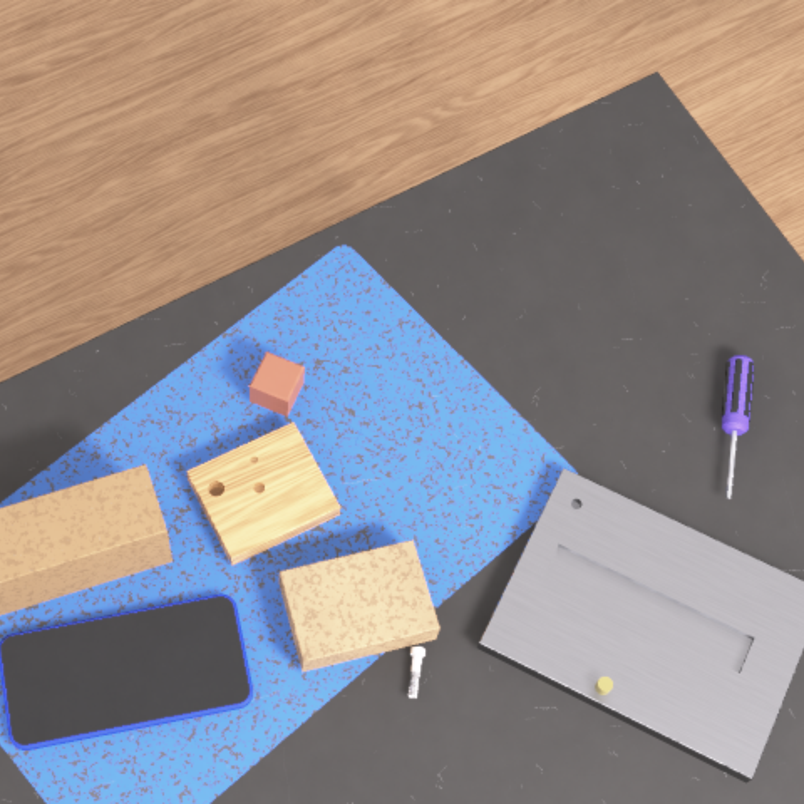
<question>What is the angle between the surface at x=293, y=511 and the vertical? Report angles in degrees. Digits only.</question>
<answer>90</answer>
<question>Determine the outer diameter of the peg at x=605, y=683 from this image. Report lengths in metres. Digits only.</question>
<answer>0.01</answer>
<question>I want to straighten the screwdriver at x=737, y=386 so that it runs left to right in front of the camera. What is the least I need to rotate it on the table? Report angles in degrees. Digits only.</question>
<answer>80</answer>
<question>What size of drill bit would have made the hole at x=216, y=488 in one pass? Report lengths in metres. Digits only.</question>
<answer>0.01</answer>
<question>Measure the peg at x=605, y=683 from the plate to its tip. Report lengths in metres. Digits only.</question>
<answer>0.01</answer>
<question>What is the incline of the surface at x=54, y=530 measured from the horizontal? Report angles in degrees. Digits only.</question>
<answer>0</answer>
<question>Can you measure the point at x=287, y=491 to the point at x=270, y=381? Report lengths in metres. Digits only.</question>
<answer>0.08</answer>
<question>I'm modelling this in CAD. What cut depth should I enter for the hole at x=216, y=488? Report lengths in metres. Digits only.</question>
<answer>0.01</answer>
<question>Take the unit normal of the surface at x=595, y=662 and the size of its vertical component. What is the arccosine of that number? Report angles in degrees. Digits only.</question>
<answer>0</answer>
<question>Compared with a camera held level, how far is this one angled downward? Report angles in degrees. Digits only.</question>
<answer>66</answer>
